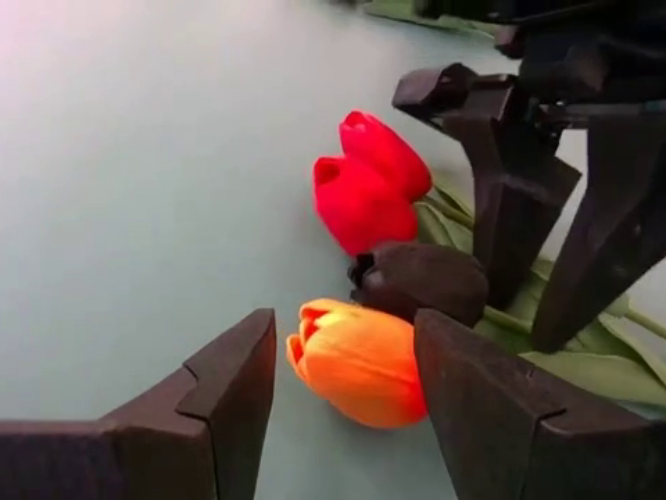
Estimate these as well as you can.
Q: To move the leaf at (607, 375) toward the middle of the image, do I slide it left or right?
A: left
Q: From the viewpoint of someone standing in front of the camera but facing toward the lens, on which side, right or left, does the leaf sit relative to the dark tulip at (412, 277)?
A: left
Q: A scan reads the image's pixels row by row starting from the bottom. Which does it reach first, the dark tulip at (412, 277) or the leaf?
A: the leaf
